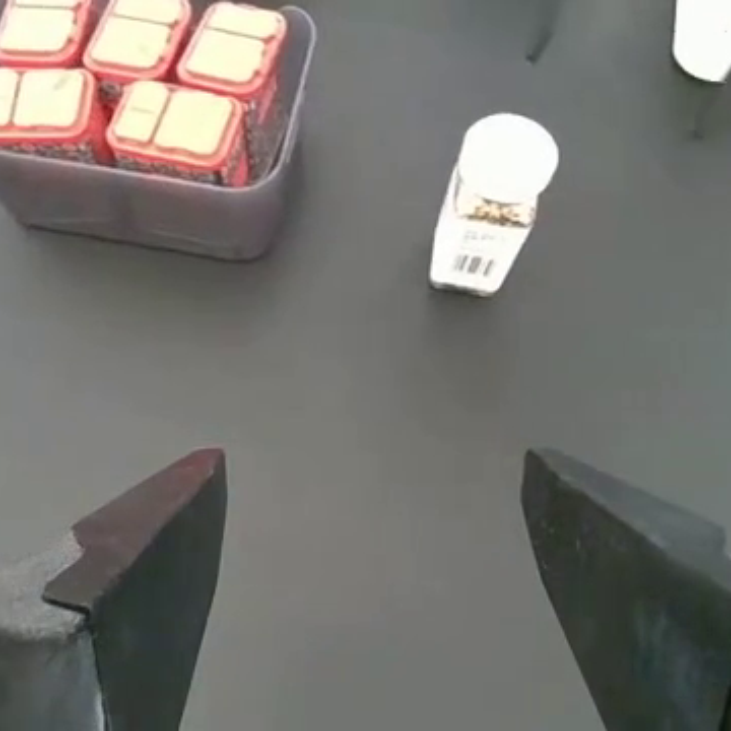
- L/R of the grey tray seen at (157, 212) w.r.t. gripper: Left.
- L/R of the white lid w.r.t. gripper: Right.
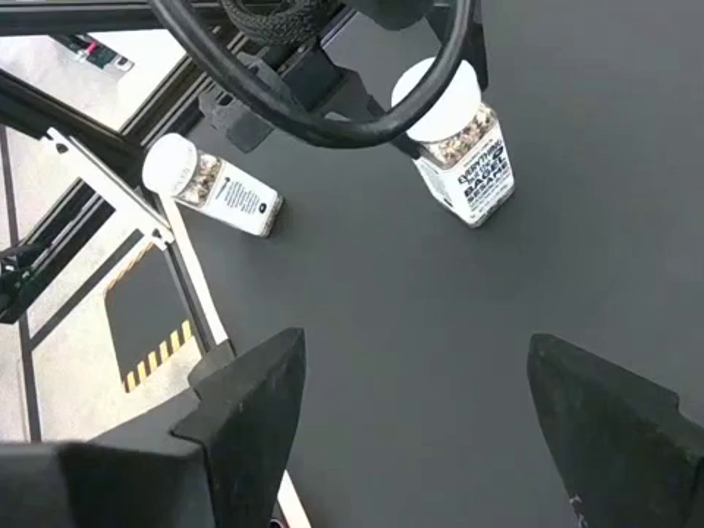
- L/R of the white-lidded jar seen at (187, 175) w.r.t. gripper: Left.
